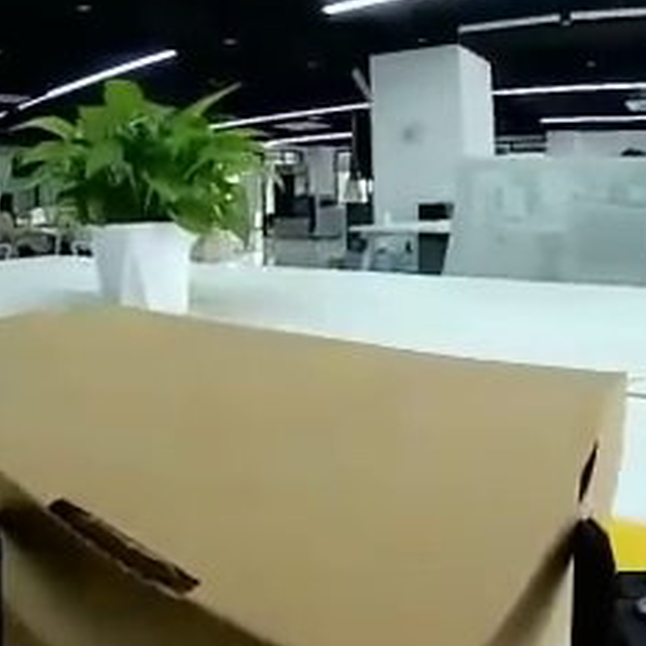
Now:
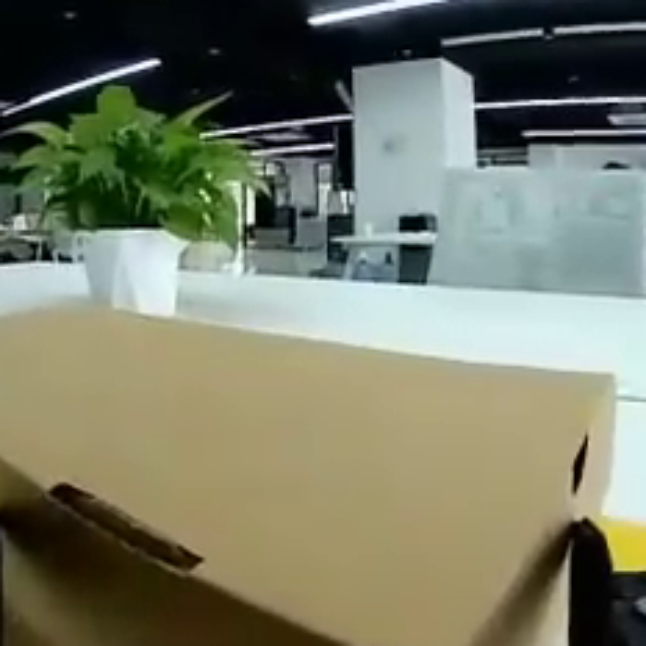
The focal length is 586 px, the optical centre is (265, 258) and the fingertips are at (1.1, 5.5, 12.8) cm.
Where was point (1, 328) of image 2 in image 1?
[10, 329]
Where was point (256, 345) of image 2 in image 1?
[265, 343]
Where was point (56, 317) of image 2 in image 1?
[65, 316]
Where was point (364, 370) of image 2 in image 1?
[374, 369]
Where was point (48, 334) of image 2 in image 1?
[56, 334]
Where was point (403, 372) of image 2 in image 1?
[413, 371]
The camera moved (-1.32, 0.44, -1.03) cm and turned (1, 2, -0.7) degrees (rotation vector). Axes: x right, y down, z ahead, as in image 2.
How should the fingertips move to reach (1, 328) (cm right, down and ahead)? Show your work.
Match in image 1: (10, 329)
Lens distortion: too large to triangulate
Depth by eye ~ 25.2 cm
Right of the camera ~ -12.3 cm
Down from the camera ~ 3.3 cm
Offset = (right, down, depth) - fingertips = (-12.3, 3.3, 25.2) - (1.1, 5.5, 12.8) = (-13.4, -2.2, 12.4) cm
Would the fingertips close on that exact spot? no
